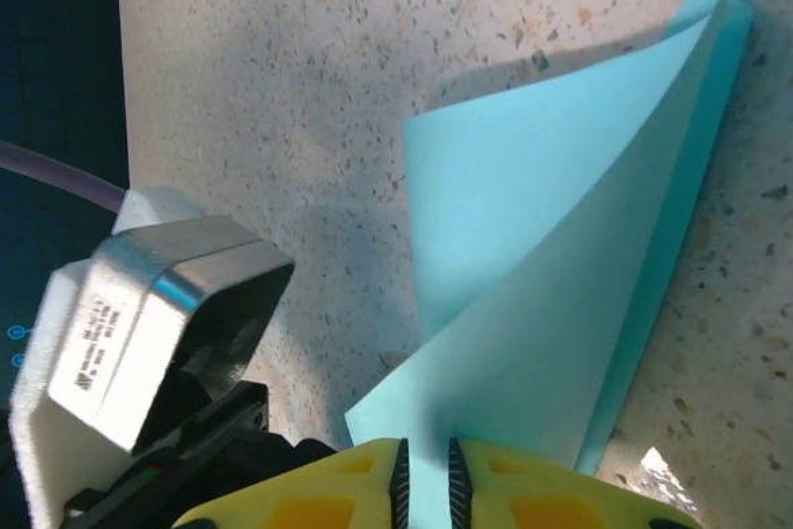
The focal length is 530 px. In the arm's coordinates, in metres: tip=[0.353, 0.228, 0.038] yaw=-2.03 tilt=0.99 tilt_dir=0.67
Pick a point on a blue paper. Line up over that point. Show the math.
Blue paper: at (555, 249)
Going straight down, the gripper lands at: (548, 423)
Offset right in the picture ~ 0.014 m
Offset up in the picture ~ 0.038 m
Picture right, in the arm's axes = (cos(yaw), sin(yaw)) = (cos(-2.03), sin(-2.03)) = (-0.443, -0.896)
Picture up, in the arm's axes = (-sin(yaw), cos(yaw)) = (0.896, -0.443)
Move = offset right * picture right + offset up * picture up = 0.014 * (-0.443, -0.896) + 0.038 * (0.896, -0.443) = (0.028, -0.029) m
Target = tip + move = (0.353, 0.228) + (0.028, -0.029) = (0.381, 0.199) m
Length of the move = sqrt(0.028**2 + (-0.029)**2) = 0.040 m
Lined up to begin with (within 0.02 m)? 0.040 >= 0.02, so no
